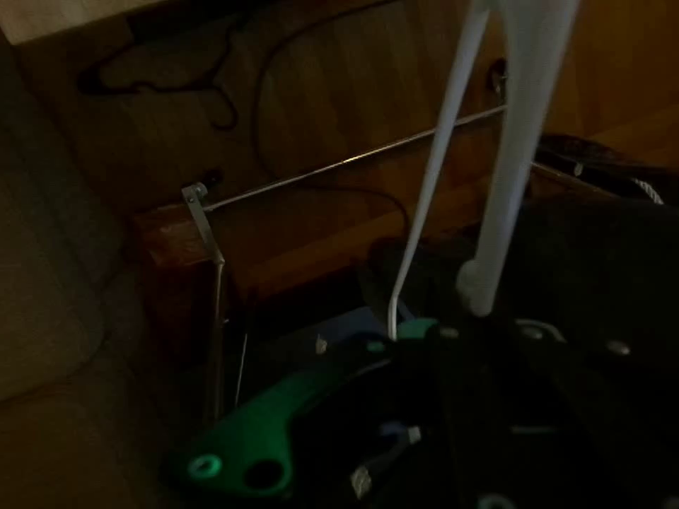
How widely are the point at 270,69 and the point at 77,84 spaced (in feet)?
1.212

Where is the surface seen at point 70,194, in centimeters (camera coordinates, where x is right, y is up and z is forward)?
(-46.9, 10.5, 93.3)

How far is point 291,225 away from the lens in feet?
3.952

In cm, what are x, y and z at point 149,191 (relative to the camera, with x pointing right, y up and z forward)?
(-40.1, 13.4, 112.2)

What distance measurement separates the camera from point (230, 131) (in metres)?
1.108

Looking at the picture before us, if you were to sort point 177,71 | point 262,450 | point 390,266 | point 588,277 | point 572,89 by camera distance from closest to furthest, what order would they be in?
point 262,450, point 588,277, point 390,266, point 177,71, point 572,89

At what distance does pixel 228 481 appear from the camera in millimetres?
83

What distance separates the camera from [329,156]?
3.820 feet

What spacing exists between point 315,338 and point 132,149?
58.8cm

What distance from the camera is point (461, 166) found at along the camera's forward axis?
4.040ft

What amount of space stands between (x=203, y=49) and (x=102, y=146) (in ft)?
0.929

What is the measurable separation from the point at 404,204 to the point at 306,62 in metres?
0.390

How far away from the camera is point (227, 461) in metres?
0.086

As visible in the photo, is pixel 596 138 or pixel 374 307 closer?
pixel 374 307

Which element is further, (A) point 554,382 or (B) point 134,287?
(B) point 134,287

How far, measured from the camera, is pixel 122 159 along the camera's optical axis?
3.578ft

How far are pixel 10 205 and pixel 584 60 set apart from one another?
3.877ft

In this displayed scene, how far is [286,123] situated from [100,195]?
1.359 feet

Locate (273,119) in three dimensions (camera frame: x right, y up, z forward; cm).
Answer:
(-13.9, 28.7, 111.3)

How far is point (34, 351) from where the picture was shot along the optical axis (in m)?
0.722

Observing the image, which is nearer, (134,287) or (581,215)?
(581,215)

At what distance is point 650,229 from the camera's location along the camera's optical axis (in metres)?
0.514

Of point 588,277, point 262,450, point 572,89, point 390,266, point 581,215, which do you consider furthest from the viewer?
point 572,89
